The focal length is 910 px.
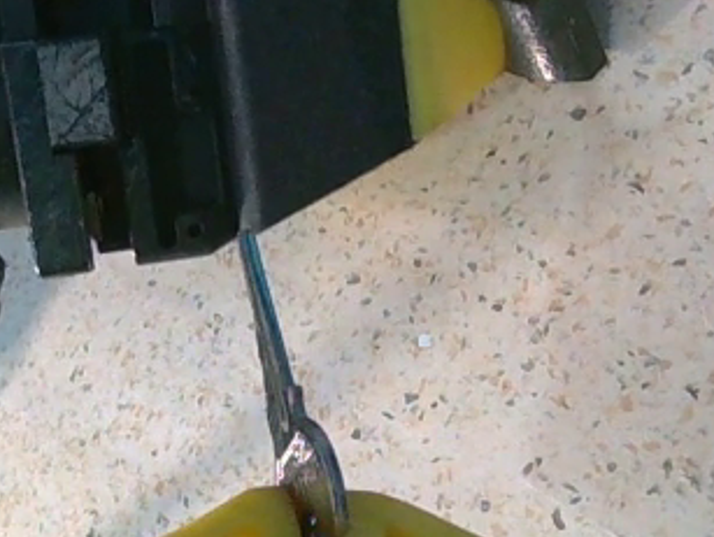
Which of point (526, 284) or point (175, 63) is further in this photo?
point (526, 284)

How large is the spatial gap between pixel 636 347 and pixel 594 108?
0.06m

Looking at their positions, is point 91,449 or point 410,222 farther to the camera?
point 91,449

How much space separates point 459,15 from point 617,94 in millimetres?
45

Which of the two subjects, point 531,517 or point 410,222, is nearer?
point 531,517

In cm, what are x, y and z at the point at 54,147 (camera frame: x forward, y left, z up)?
(15.0, 5.1, 2.0)

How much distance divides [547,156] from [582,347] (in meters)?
0.04

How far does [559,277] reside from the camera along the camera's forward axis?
19.6 centimetres

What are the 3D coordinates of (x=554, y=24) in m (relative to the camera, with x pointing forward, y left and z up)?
(0.191, -0.042, 0.052)

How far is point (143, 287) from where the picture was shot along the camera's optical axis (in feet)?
0.98

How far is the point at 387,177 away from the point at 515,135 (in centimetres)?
3.9

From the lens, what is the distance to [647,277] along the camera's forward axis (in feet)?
0.60

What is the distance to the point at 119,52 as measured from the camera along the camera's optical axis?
0.15 m

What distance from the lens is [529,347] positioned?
196mm

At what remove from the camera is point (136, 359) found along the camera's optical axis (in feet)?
0.96

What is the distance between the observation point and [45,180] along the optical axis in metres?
0.15

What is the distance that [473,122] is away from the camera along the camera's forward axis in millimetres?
224
